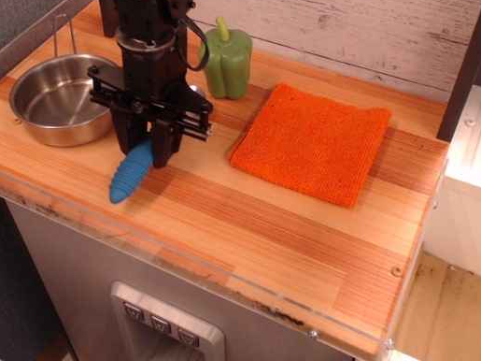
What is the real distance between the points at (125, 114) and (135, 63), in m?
0.049
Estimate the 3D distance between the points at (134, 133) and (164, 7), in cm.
11.6
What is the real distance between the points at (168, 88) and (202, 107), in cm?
3.2
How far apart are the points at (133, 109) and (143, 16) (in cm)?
8.7
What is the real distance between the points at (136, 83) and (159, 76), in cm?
1.9
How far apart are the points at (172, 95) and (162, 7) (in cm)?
6.8
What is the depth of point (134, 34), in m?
0.374
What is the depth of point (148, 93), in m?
0.401
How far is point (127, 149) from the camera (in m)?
0.444
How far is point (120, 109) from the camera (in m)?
0.419
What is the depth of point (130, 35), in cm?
37.6
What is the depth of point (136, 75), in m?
0.395
